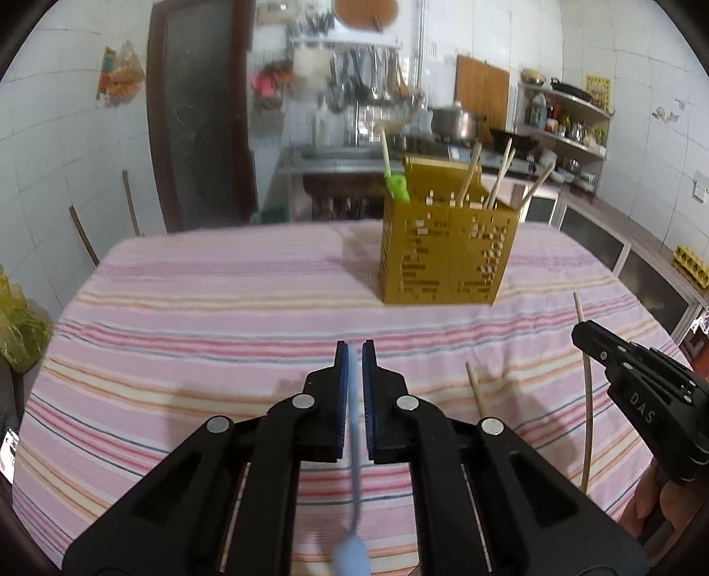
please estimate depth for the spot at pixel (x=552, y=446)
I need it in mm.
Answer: Close to 167 millimeters.
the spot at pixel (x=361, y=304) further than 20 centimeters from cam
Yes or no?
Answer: Yes.
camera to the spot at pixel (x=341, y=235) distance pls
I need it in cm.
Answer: About 45.6 centimeters.
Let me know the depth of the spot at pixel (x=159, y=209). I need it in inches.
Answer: About 54.6 inches.
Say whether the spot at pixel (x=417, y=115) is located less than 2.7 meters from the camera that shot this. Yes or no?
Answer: Yes.
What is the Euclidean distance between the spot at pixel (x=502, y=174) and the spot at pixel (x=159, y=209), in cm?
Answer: 183.7 centimeters or so.
